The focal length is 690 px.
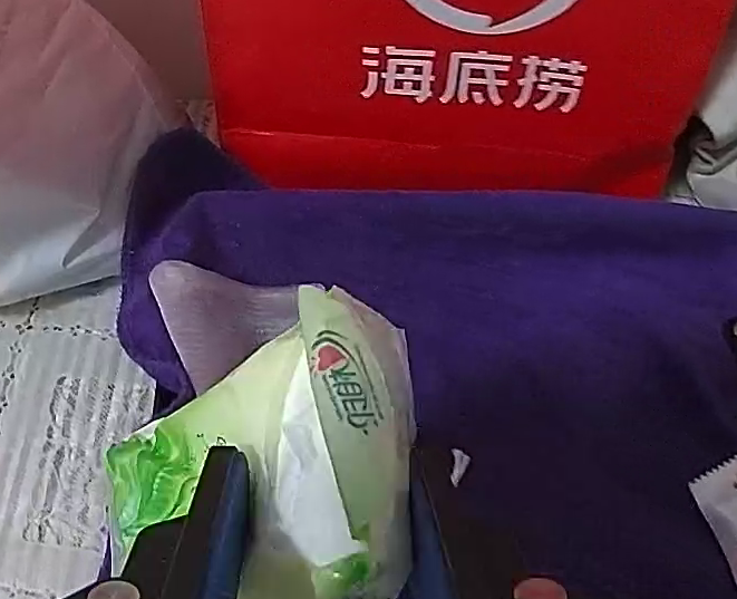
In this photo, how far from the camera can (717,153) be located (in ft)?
1.143

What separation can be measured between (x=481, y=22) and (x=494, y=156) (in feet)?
0.233

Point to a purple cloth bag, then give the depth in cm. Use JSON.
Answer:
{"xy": [556, 364], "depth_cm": 29.8}

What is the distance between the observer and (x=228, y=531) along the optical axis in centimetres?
9.6

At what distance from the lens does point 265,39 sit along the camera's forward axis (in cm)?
26.5

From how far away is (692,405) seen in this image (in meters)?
0.286

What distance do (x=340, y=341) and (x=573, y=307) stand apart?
8.91 inches

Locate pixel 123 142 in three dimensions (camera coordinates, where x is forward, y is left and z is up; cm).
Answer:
(28.0, 10.6, 6.9)

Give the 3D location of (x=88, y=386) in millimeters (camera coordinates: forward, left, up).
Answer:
(276, 120, -38)

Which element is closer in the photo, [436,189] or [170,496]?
[170,496]

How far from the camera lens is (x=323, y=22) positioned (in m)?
0.258

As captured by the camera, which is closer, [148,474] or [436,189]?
[148,474]

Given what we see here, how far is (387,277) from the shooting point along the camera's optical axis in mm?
311

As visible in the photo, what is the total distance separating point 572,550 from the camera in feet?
0.800

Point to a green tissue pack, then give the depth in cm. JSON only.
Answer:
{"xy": [299, 445], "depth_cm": 11.0}

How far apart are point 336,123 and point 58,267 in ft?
0.453

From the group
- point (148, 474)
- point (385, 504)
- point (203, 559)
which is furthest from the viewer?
point (148, 474)

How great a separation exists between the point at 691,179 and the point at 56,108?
344 millimetres

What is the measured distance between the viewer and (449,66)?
0.274 metres
